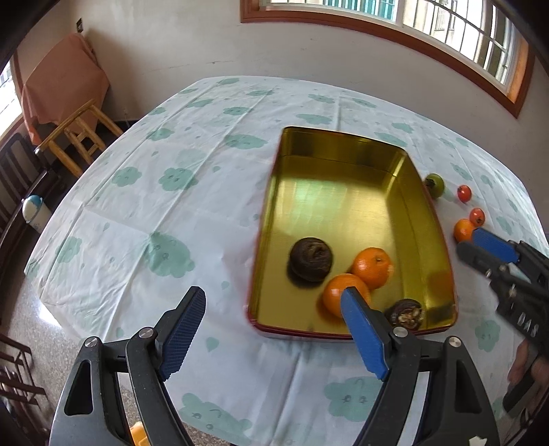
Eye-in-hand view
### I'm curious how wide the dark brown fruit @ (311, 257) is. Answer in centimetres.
around 4 centimetres

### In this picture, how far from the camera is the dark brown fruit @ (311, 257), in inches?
around 7 inches

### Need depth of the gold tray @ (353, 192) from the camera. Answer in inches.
around 10 inches

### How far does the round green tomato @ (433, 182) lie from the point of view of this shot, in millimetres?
around 235 millimetres

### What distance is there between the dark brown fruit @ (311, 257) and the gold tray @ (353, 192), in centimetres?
around 13 centimetres

